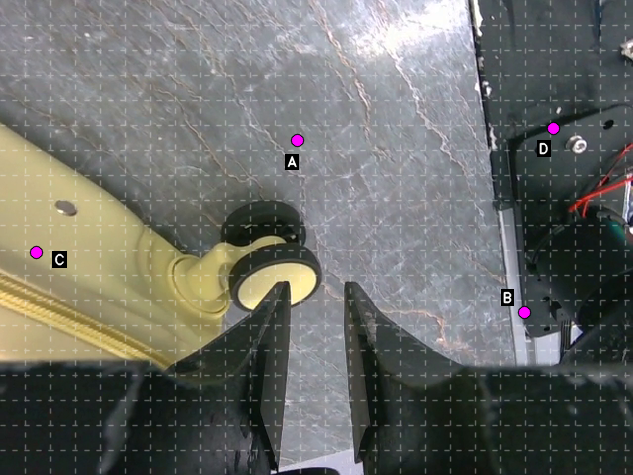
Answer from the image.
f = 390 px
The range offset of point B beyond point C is 15.6cm.
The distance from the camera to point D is 23.2cm.
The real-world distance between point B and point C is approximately 35.3cm.
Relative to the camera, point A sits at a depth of 22.8cm.
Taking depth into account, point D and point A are 15.6cm apart.
